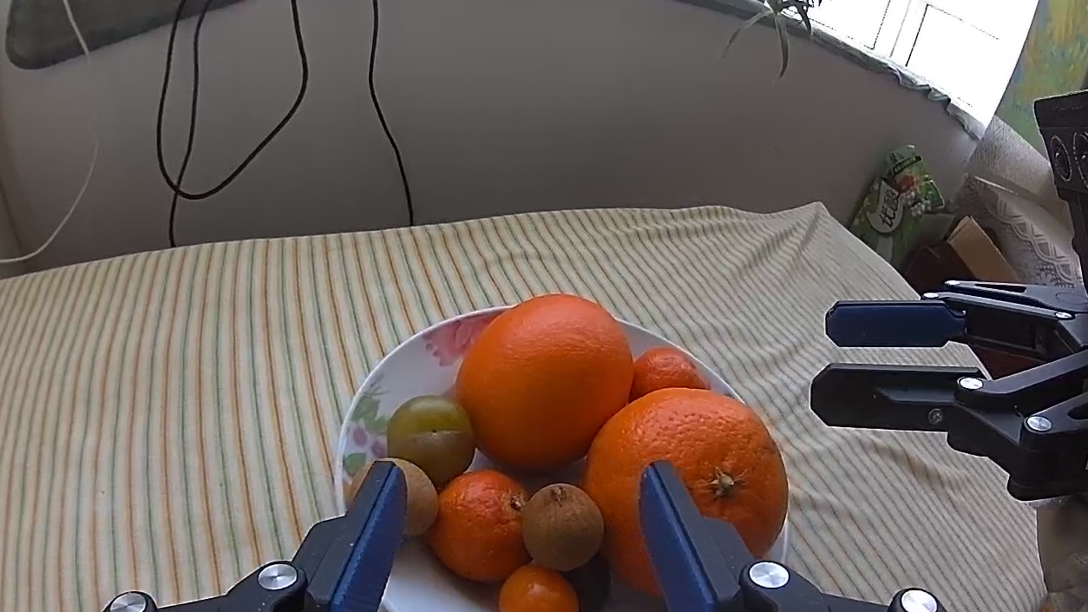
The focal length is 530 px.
1. How wide is the brown round fruit seen at [565, 524] from the gripper's point of view?
25 millimetres
2. how far is it the striped cloth seen at [88, 434] to the brown round fruit seen at [565, 524]
[A] 102 millimetres
[B] 220 millimetres
[B]
3. Report the depth value at the striped cloth.
[A] 187 millimetres
[B] 117 millimetres
[A]
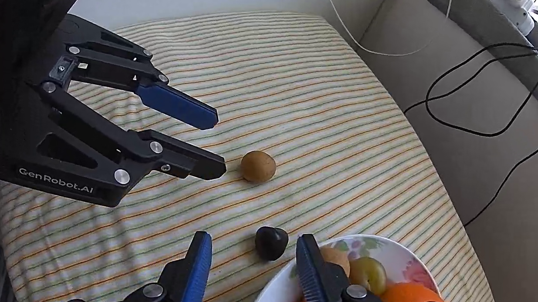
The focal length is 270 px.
4. How wide is the dark purple fruit seen at [271, 240] from the gripper's point of view?
22 millimetres
5. Report the depth value at the dark purple fruit seen at [271, 240].
[A] 638 millimetres
[B] 92 millimetres
[C] 176 millimetres
[D] 335 millimetres
[C]
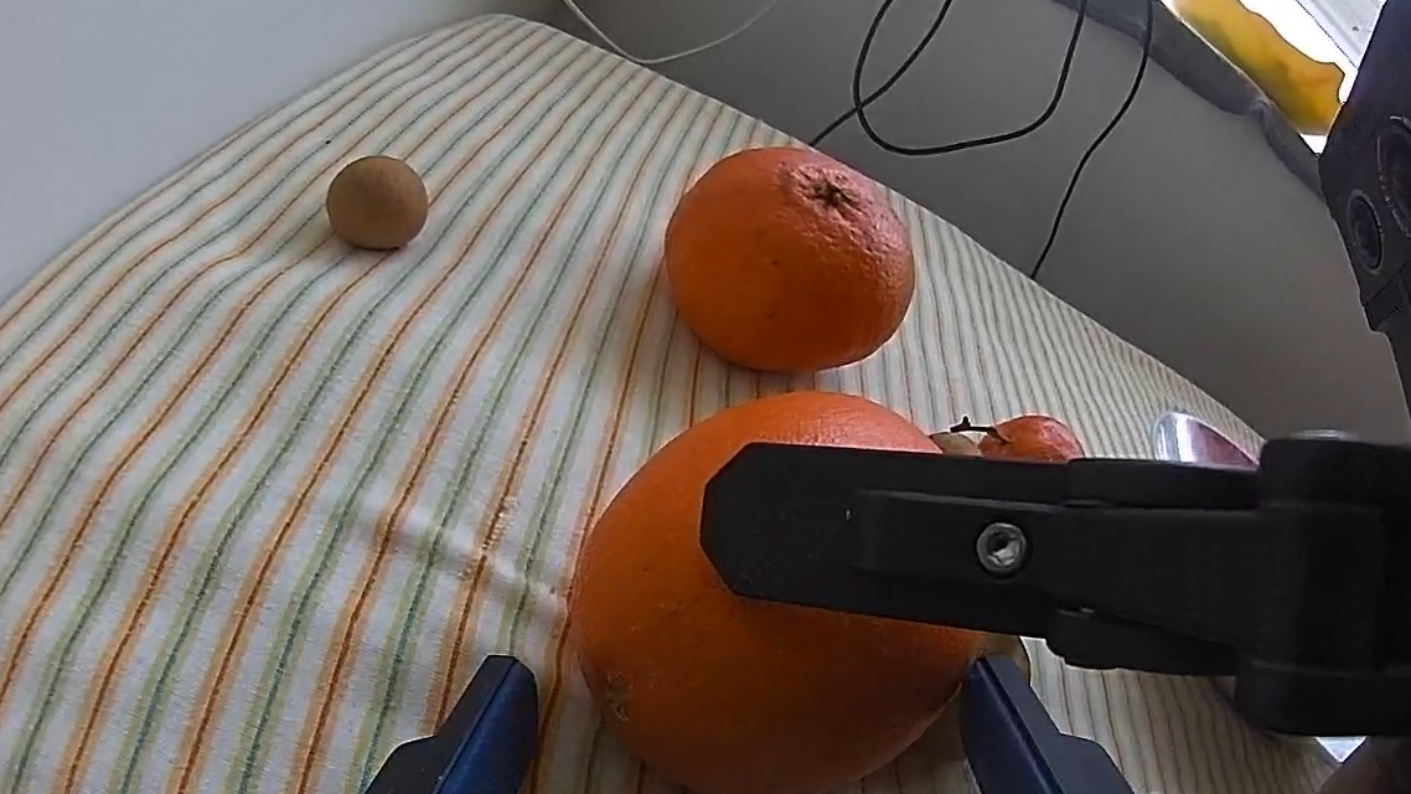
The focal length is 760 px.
6. How wide is the large round orange seen at [784, 251] from the gripper's point of view?
[A] 127 millimetres
[B] 69 millimetres
[B]
7. Report the depth value at the cream striped cloth.
[A] 435 millimetres
[B] 111 millimetres
[C] 220 millimetres
[D] 56 millimetres
[B]
